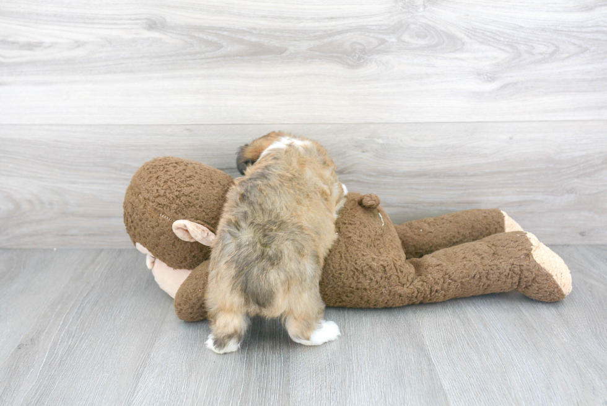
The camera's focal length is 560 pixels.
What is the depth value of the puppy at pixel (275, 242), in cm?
Approximately 67.2 cm
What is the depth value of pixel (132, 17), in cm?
Approximately 84.0 cm
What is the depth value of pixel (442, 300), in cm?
Approximately 77.9 cm
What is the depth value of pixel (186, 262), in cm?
Approximately 78.2 cm
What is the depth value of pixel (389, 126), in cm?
Approximately 88.7 cm
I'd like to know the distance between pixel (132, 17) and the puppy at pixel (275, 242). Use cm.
Approximately 42.9 cm
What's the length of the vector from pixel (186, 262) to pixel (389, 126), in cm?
Approximately 37.7 cm
